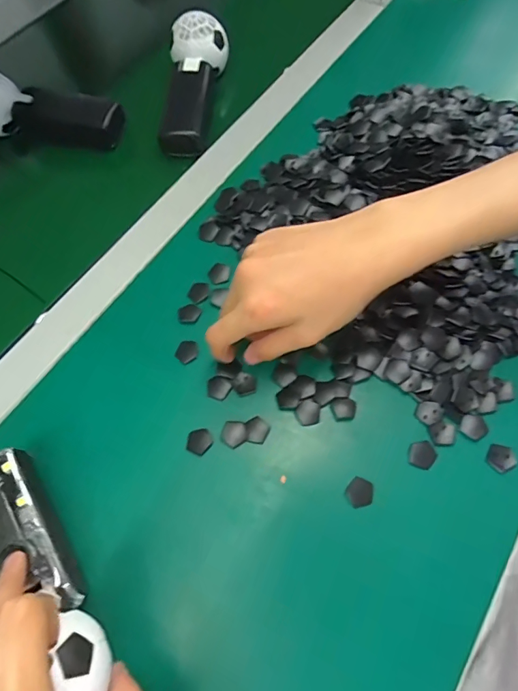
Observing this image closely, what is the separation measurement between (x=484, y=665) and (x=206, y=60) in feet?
1.979

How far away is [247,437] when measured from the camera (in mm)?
303

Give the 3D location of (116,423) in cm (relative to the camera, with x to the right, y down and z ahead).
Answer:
(-10.5, 5.8, 30.7)

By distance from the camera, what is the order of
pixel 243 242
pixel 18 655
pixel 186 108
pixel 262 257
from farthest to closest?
pixel 186 108
pixel 243 242
pixel 262 257
pixel 18 655

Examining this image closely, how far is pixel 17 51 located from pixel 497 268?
4.169 ft

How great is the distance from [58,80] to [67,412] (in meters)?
1.175

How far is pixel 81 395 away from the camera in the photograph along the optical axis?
1.028 ft

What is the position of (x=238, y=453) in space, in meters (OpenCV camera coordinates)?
(-0.015, 0.078, 0.300)

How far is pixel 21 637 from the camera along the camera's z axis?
178mm

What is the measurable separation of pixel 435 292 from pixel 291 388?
0.135 metres

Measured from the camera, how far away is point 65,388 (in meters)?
0.315

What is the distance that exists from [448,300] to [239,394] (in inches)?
6.94

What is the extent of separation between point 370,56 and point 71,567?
2.677 ft

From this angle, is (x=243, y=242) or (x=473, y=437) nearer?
(x=473, y=437)

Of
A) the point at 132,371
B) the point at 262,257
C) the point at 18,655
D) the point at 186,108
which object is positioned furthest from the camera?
the point at 186,108

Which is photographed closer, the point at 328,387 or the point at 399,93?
the point at 328,387

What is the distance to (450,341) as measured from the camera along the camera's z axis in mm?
313

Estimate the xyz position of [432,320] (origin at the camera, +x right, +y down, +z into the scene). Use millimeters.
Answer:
(133, -19, 318)

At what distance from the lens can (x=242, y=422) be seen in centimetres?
30.8

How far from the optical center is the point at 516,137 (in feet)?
1.306

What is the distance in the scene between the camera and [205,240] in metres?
0.380

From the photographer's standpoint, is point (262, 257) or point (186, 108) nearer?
point (262, 257)

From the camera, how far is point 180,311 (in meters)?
0.349
